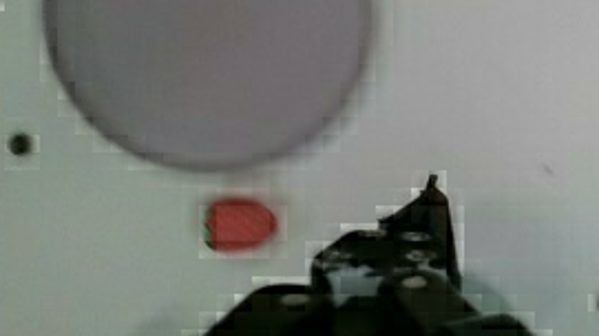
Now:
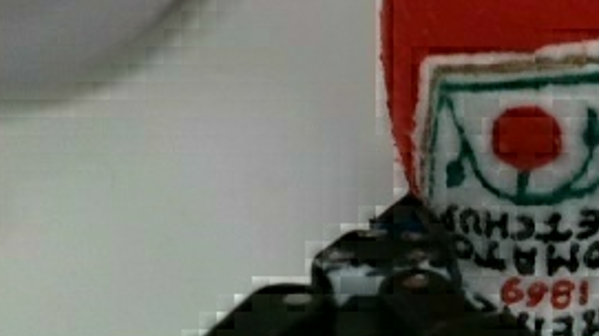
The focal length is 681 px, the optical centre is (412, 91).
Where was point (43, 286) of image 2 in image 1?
[195, 250]
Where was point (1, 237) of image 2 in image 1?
[166, 236]
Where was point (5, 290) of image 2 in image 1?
[178, 258]
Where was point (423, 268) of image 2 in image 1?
on the gripper
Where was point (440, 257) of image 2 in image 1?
on the gripper
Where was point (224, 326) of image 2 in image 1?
on the gripper
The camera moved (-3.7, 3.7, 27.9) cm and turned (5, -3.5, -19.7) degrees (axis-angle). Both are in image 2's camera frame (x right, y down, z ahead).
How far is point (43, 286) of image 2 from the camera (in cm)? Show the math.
In image 1: (195, 250)
Lens distortion: small
With the camera's turn undone = (195, 250) rotated by (-5, 3.5, 19.7) degrees = (185, 233)
Shift in x = 185 − 43 = 142 px
Pixels from centre = 185 − 412 = -227 px
Depth = (focal length × move right − pixels from centre × move ahead) / shift = (681 × (-3.7) − (-227) × 27.9) / 142 = (-2519.7 − (-6333.3)) / 142 = 3813.6 / 142 = 26.9 cm
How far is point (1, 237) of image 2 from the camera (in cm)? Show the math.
In image 1: (166, 236)
Lens distortion: small
With the camera's turn undone = (166, 236) rotated by (-5, 3.5, 19.7) degrees = (164, 209)
Shift in x = 164 − 1 = 163 px
Pixels from centre = 164 − 412 = -248 px
Depth = (focal length × move right − pixels from centre × move ahead) / shift = (681 × (-3.7) − (-248) × 27.9) / 163 = (-2519.7 − (-6919.2)) / 163 = 4399.5 / 163 = 27.0 cm
